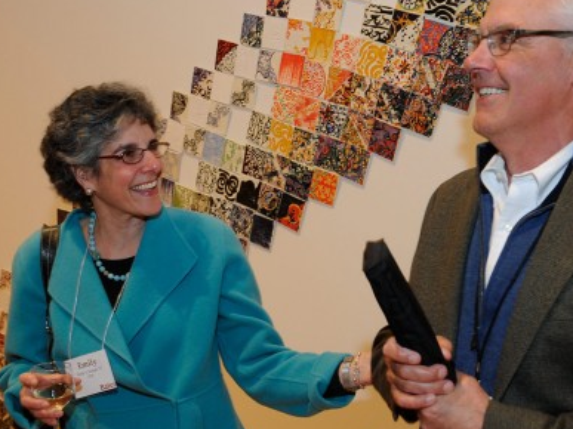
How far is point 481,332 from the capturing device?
1.34 metres

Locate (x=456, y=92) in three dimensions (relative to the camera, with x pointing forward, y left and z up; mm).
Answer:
(2241, -531, 380)

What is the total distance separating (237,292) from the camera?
1912 mm

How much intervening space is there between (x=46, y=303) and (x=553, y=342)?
1385 mm

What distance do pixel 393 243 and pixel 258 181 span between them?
62cm

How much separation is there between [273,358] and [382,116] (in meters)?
0.94

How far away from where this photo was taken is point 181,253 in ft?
6.26

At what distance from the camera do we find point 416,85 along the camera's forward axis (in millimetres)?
2320

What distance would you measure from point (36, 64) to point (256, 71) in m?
1.23

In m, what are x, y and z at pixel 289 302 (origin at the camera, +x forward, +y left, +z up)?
(2.71, -0.01, -0.33)

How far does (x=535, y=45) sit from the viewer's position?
1352mm

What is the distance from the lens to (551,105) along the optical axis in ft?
4.41

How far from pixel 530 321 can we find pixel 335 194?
140cm

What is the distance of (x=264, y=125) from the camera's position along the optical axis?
271 cm

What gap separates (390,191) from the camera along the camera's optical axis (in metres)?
2.41

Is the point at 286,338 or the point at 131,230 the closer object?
the point at 131,230

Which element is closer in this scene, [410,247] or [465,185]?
[465,185]

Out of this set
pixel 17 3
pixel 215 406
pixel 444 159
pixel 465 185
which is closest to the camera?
pixel 465 185

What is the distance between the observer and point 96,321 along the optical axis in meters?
1.88

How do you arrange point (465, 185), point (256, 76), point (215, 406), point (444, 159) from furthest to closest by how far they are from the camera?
point (256, 76) > point (444, 159) > point (215, 406) > point (465, 185)

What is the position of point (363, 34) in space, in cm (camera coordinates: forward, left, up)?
(242, -26, 60)

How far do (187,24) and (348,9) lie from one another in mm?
729
